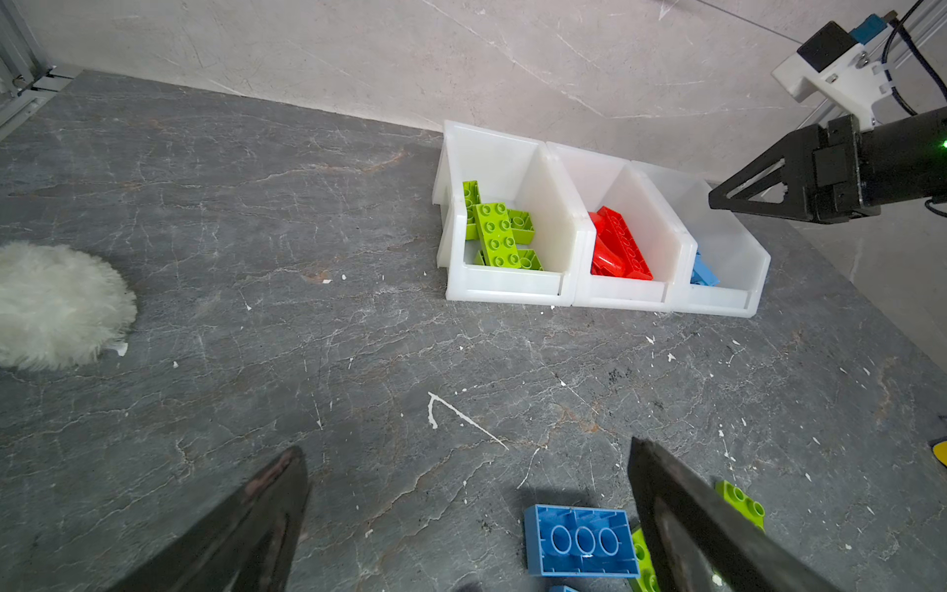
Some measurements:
Quick one: is the red studded plastic brick at (613,229) leftward of the tool tip? Return a boolean.
False
Are my fingertips within 32 centimetres of the lime green brick at (501,255)? Return a boolean.
True
The blue lego at (580,543): nearer than 8 centimetres to the end effector's fingertips? Return a boolean.
False
The red studded plastic brick at (613,229): still ahead of the fingertips after they advance 20 centimetres in the direction they face? Return a boolean.
True
